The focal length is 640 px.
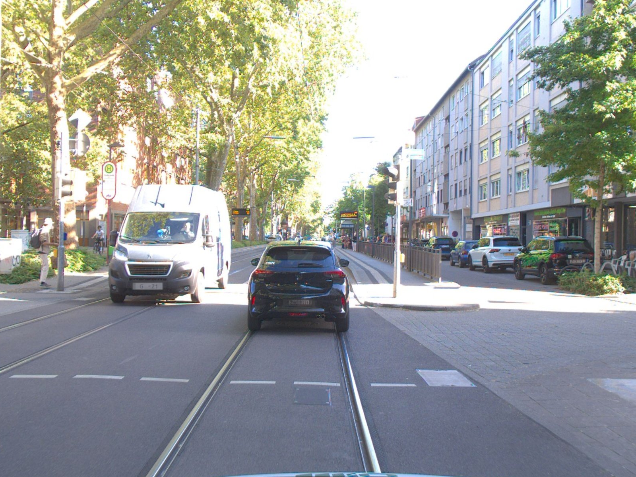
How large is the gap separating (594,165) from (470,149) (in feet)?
116

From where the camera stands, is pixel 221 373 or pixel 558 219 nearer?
pixel 221 373

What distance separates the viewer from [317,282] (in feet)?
32.8

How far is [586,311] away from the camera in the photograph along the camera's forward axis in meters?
13.8

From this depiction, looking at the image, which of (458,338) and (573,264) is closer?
(458,338)

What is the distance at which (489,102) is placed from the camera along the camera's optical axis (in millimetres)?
47948

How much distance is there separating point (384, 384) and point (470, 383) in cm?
97

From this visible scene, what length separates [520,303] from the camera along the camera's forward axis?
15.2m

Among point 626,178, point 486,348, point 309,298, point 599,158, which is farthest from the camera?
point 599,158

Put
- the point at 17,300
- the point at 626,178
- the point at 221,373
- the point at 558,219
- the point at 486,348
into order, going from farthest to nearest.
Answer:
1. the point at 558,219
2. the point at 626,178
3. the point at 17,300
4. the point at 486,348
5. the point at 221,373

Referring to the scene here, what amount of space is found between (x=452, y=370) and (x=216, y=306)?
716 cm

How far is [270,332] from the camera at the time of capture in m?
10.3

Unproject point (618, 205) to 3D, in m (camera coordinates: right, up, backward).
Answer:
(12.60, 1.33, -27.03)

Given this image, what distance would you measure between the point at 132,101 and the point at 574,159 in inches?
1576

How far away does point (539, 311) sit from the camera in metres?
13.6

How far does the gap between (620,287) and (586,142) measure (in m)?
4.20

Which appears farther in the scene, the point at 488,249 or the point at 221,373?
the point at 488,249

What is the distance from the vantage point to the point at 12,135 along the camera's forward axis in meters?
36.3

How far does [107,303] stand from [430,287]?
8916 mm

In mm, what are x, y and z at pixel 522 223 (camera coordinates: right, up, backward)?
(13021, 873, -40936)

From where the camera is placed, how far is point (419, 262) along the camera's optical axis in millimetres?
23670

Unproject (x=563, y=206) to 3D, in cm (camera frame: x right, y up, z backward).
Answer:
(1142, 142, -2995)

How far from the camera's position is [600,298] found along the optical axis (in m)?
17.0
